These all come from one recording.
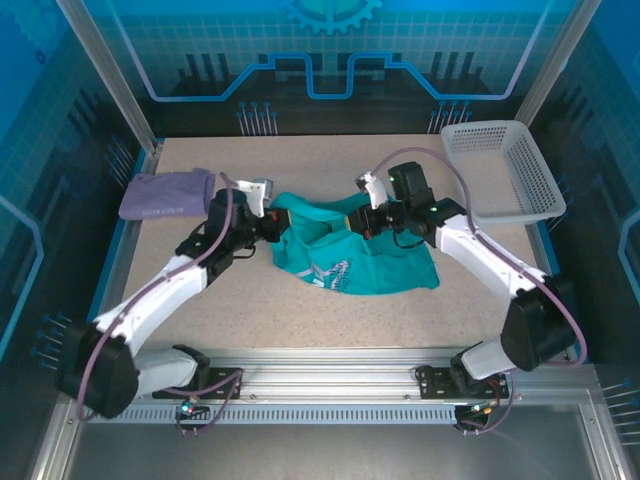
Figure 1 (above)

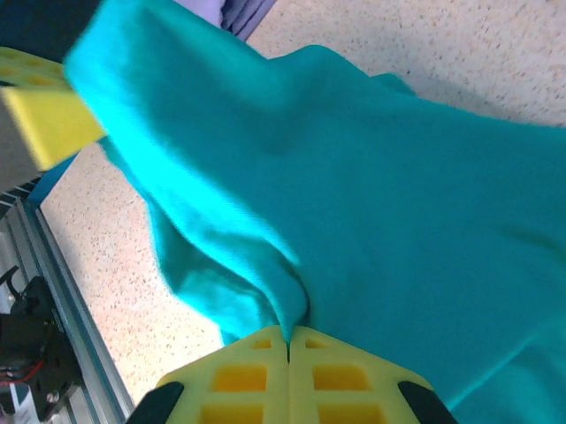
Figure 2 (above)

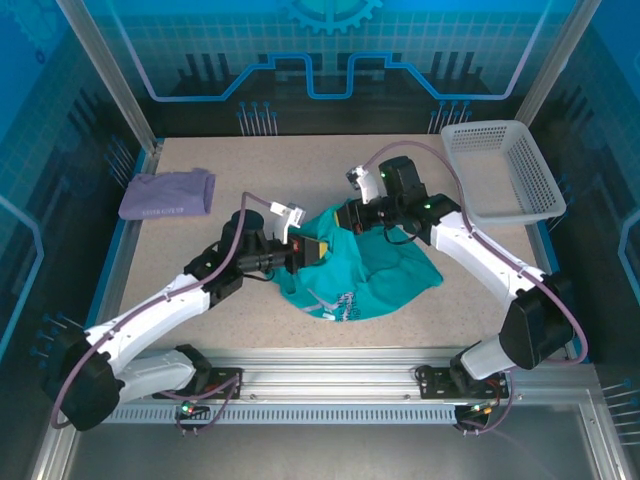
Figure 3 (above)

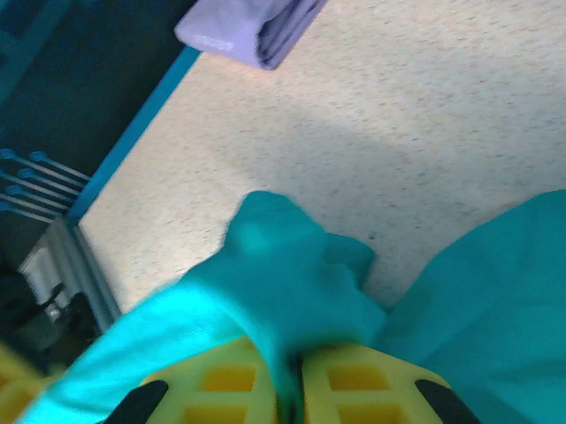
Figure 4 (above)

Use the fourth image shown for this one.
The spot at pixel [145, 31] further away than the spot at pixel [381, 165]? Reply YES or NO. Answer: YES.
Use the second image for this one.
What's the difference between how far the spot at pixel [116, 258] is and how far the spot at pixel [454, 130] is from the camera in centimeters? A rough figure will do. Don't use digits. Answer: Eighteen centimetres.
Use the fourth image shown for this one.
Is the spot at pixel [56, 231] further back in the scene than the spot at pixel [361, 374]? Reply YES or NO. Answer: YES.
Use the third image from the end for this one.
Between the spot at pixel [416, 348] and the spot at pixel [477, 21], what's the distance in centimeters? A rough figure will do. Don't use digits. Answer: Twenty-nine centimetres.
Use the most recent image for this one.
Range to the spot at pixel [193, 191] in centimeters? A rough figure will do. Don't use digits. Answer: Forty-eight centimetres.
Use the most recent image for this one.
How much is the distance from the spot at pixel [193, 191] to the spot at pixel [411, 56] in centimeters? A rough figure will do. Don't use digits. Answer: Thirty-one centimetres.
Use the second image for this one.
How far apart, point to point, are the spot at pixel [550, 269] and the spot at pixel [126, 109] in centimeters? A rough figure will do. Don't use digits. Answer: Twenty-five centimetres.
